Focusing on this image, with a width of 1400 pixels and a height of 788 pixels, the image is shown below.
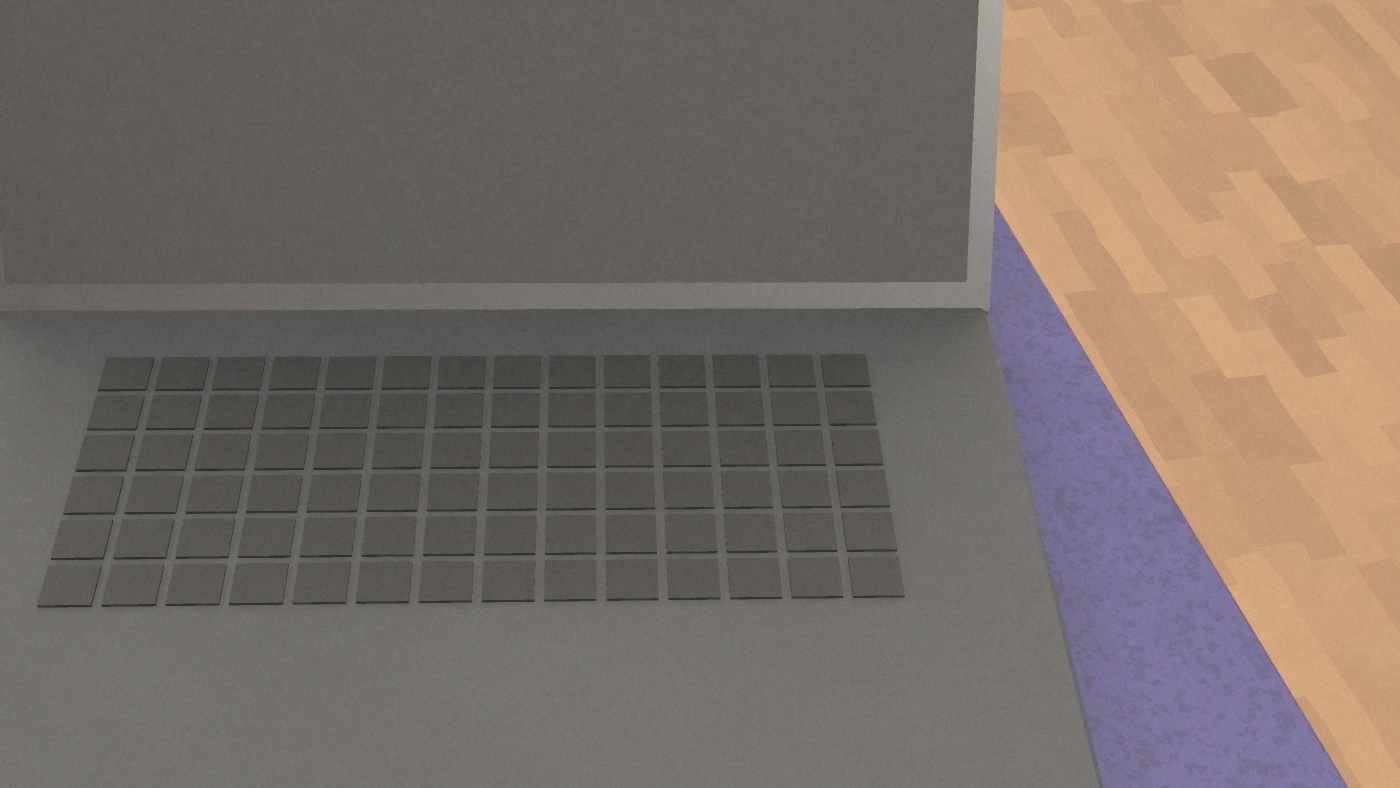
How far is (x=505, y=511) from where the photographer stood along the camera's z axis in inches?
23.27

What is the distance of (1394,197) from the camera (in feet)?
7.337

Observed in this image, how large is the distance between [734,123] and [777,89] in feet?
0.063

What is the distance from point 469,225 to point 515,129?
3.8 centimetres

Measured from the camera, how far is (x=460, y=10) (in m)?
0.636

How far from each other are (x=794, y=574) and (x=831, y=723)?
5.7 cm

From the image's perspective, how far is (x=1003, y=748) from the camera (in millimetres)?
530

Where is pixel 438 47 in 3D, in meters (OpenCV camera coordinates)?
(-0.090, -0.120, 0.639)

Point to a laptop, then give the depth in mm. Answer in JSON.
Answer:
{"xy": [513, 401], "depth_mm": 627}

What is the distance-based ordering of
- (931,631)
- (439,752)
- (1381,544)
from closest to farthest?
(439,752)
(931,631)
(1381,544)

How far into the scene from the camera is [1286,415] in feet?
6.393

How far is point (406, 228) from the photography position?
2.143 feet

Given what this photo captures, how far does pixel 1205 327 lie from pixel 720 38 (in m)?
1.511

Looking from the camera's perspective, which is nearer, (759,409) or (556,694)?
(556,694)

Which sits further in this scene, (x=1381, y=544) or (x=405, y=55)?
(x=1381, y=544)

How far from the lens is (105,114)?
2.093ft

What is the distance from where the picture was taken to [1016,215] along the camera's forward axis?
7.168 feet

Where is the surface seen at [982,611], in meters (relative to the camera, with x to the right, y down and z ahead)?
(0.087, 0.067, 0.567)
